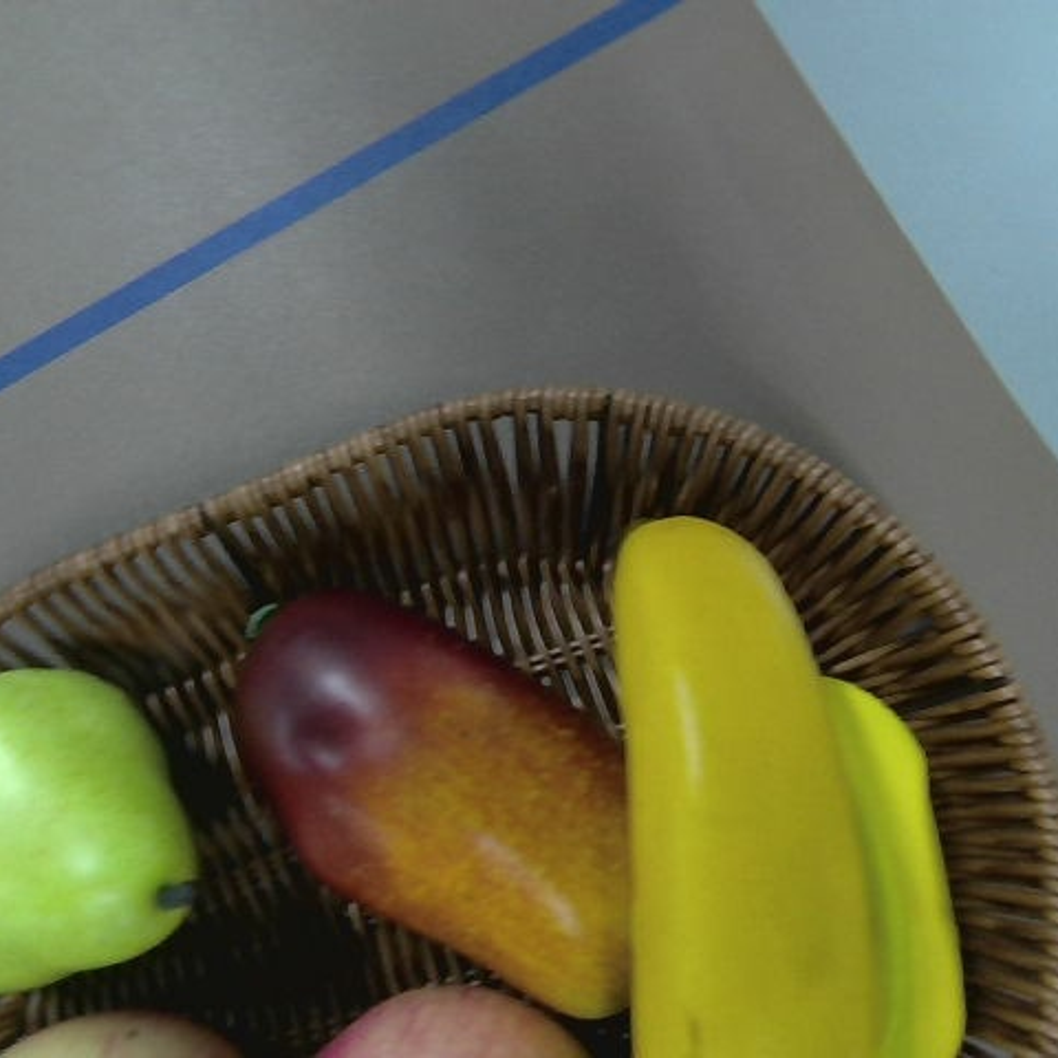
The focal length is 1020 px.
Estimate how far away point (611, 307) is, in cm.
29.2
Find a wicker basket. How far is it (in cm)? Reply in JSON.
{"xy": [481, 512], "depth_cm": 26.9}
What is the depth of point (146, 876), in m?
0.22
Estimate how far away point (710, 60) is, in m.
0.30
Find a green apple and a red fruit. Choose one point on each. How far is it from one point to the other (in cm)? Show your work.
Green apple: pixel (20, 858), depth ≈ 21.6 cm
Red fruit: pixel (437, 783), depth ≈ 22.0 cm
Offset in the image plane ≈ 9.0 cm
Depth offset = 22.0 - 21.6 = 0.4 cm
Total distance = sqrt(offset in the image plane^2 + depth offset^2) = sqrt(9.0^2 + 0.4^2) = 9.0 cm
